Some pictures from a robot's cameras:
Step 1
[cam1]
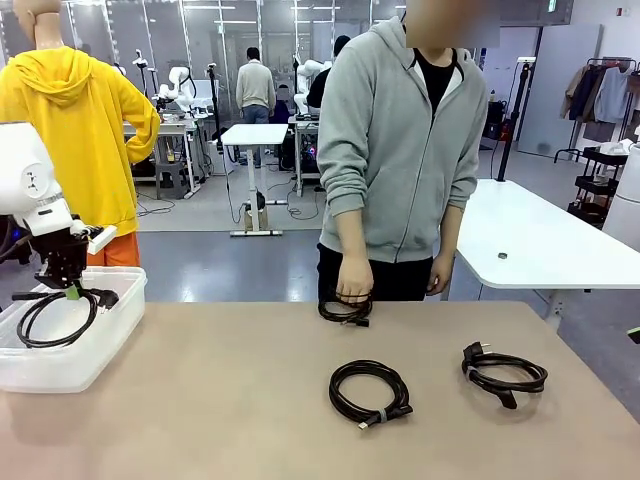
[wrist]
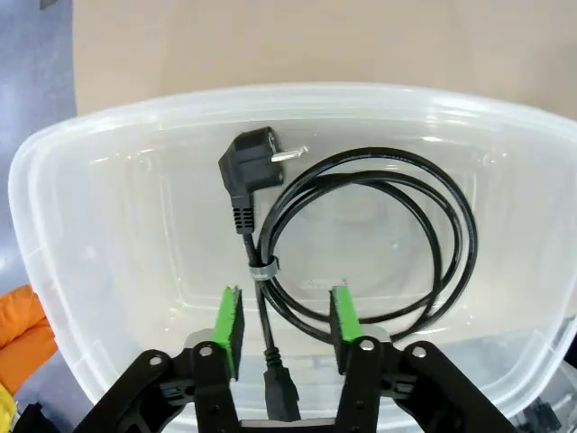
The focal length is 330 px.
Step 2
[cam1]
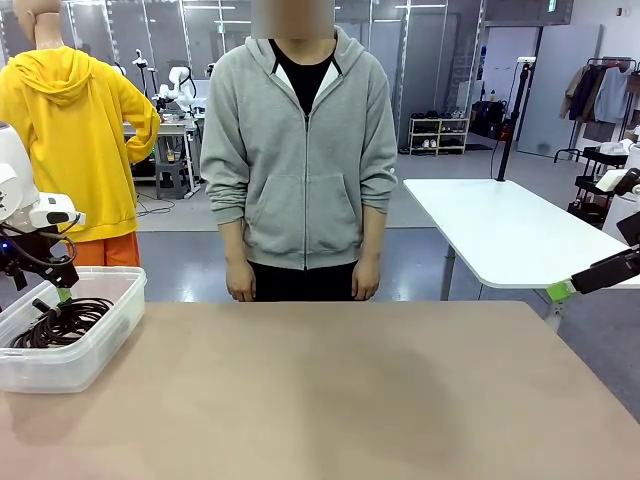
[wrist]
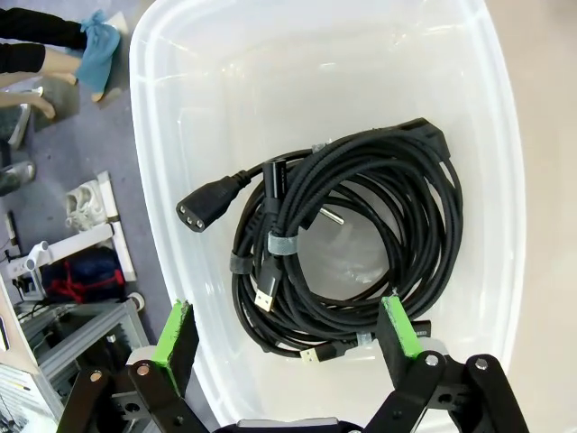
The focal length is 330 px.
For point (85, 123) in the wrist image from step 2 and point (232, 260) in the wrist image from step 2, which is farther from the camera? point (85, 123) in the wrist image from step 2
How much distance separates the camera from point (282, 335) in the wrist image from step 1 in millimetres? around 272 mm
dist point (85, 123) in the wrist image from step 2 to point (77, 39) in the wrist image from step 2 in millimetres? around 399 mm
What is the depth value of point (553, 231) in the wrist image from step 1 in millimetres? around 244 mm
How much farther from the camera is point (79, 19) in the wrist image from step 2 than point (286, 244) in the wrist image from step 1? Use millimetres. 935 mm
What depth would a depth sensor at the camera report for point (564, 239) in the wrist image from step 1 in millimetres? around 245 mm
